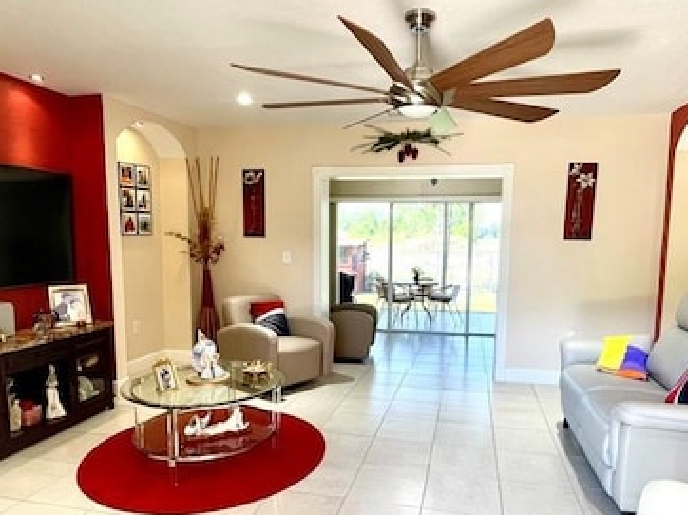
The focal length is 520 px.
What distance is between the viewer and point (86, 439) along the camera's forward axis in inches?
139

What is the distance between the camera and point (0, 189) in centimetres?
372

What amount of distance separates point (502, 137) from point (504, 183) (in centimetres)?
41

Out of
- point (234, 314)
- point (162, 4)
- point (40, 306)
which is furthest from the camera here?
point (234, 314)

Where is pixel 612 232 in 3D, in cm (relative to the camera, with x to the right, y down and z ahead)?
(245, -21, 462)

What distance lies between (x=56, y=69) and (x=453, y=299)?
5249 mm

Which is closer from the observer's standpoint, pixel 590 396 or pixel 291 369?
pixel 590 396

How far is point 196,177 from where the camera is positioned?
565 centimetres

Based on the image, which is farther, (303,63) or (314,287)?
(314,287)

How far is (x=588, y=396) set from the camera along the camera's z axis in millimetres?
2864

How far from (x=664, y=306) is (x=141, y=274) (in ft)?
15.8

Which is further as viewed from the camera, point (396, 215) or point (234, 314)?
point (396, 215)

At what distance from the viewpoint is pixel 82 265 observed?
14.8 feet

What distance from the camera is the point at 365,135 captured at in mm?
5172

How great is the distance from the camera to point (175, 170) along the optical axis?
18.6 ft

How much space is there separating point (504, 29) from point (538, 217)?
2319 millimetres

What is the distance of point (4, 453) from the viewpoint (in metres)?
3.19

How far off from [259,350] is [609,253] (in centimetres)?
324

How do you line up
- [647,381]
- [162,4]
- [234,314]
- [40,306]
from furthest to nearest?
[234,314] → [40,306] → [647,381] → [162,4]

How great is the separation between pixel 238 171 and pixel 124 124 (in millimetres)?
1206

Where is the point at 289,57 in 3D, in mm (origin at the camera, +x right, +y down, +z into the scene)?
(-325, -1231, 3389)

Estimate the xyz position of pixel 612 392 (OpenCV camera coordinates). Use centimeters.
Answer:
(156, 79, 288)

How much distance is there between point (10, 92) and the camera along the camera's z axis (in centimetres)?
395
